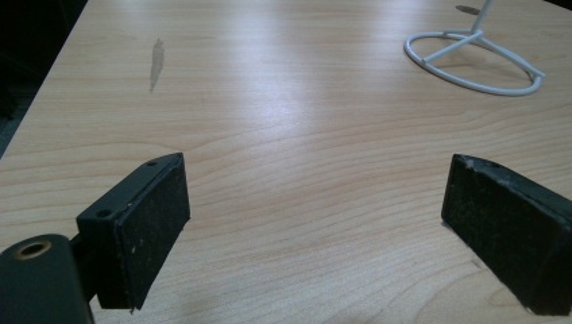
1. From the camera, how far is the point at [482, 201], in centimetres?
8.1 centimetres.
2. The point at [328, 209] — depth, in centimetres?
15.3 centimetres.
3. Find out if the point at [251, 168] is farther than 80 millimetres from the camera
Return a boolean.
True
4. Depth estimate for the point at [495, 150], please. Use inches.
8.1 inches.
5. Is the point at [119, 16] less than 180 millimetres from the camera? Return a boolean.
False
